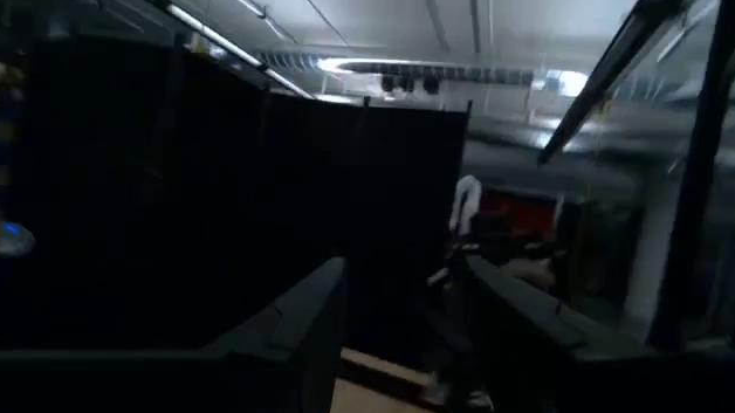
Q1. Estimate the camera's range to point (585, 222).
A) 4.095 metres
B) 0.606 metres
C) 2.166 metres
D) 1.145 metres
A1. A

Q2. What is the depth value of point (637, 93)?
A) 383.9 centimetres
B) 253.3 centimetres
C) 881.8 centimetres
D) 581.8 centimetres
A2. A

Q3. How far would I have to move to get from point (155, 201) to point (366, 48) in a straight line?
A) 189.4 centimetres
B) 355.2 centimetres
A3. B

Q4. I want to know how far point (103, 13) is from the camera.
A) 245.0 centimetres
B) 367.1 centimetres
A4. B

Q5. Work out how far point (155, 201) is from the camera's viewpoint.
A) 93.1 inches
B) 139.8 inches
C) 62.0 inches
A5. C

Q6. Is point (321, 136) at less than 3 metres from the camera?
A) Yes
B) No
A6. A

